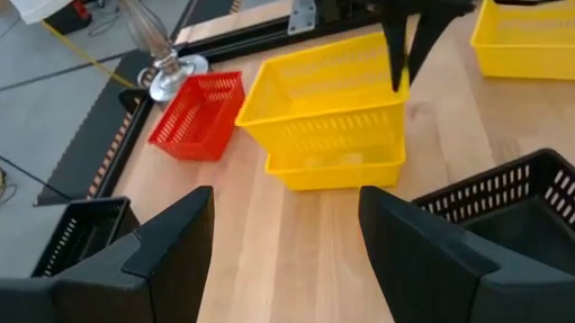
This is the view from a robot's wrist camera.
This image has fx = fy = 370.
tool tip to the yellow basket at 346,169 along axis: 258 mm
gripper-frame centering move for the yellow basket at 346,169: 88 mm to the right, then 103 mm down
